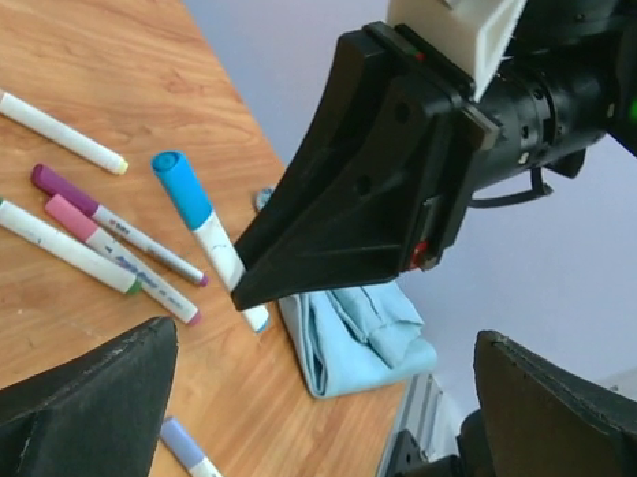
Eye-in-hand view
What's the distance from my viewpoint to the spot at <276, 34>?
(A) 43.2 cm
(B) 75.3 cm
B
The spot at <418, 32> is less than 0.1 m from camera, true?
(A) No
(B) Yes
A
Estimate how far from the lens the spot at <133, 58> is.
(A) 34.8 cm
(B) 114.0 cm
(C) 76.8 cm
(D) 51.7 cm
D
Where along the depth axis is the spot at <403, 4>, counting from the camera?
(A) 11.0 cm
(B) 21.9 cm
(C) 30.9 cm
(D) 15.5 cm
B
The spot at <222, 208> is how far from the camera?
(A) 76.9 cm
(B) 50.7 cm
B
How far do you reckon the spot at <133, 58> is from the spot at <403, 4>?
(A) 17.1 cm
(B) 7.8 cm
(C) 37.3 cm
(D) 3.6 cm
C
